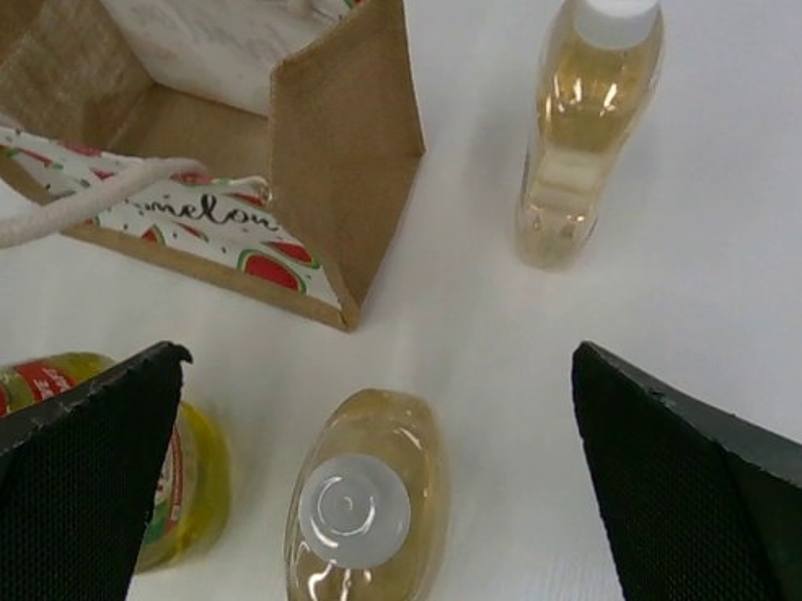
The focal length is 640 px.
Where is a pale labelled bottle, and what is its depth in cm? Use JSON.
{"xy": [605, 41], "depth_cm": 25.2}
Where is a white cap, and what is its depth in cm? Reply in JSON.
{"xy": [620, 0], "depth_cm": 24.1}
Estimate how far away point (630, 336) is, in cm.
36.8
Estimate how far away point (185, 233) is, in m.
0.370
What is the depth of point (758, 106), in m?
0.425
